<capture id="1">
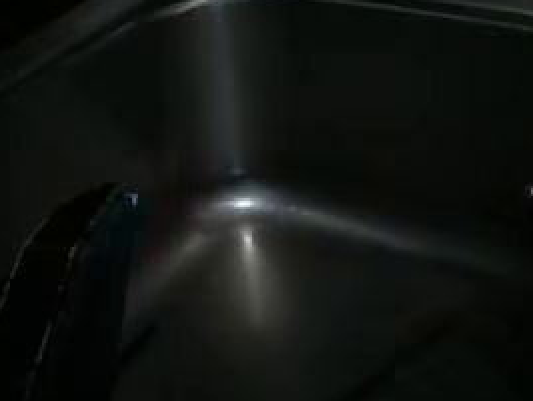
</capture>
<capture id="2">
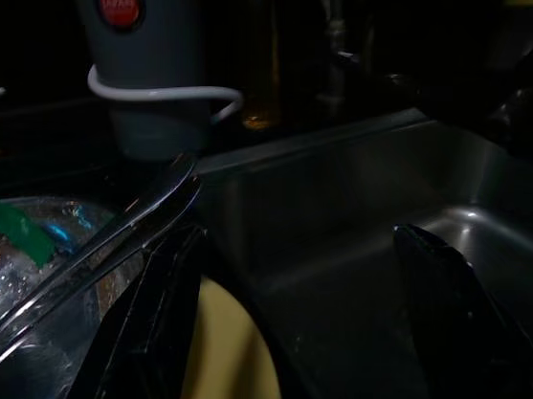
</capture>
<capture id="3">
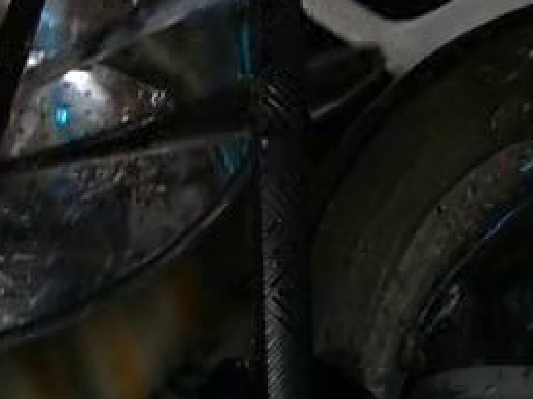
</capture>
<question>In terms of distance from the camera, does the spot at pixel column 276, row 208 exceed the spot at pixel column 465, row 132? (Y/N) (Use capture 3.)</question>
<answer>N</answer>
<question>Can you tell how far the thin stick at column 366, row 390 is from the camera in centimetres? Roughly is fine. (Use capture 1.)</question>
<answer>Looks like 53 cm.</answer>
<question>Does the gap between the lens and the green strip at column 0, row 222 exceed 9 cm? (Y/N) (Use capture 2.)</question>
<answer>Y</answer>
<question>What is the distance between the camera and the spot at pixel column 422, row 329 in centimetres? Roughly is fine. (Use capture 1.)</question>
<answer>Close to 55 cm.</answer>
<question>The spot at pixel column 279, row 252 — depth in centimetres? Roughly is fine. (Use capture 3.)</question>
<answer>About 10 cm.</answer>
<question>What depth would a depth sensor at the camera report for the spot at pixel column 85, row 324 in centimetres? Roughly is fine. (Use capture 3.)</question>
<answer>14 cm from the camera.</answer>
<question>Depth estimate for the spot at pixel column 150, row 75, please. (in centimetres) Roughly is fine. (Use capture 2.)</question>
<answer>I'd estimate 37 cm.</answer>
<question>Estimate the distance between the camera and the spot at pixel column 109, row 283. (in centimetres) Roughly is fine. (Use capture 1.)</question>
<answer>About 10 cm.</answer>
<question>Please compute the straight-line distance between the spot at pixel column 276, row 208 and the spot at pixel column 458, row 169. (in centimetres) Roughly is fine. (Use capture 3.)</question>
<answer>That's roughly 8 cm.</answer>
